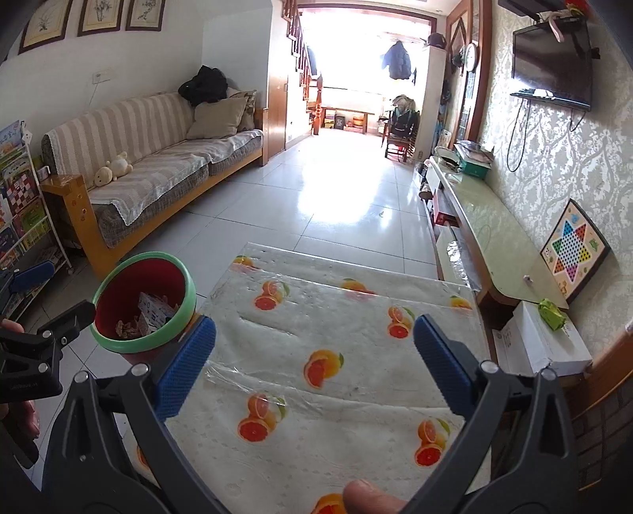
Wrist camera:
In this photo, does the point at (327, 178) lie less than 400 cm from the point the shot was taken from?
Yep

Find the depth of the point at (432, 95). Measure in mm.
2292 mm

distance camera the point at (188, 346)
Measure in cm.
8.4 cm

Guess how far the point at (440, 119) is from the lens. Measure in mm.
2435 mm

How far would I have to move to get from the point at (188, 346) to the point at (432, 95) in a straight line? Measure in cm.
327.4 cm

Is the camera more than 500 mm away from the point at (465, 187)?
Yep

